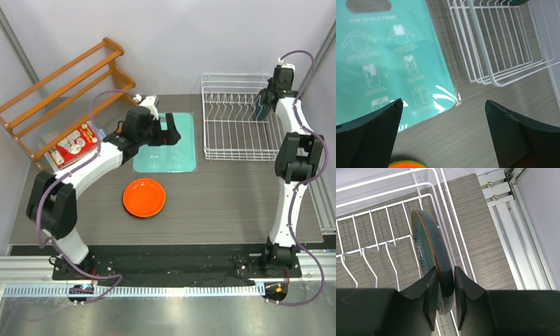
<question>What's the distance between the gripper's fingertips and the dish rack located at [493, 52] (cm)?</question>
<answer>32.4</answer>
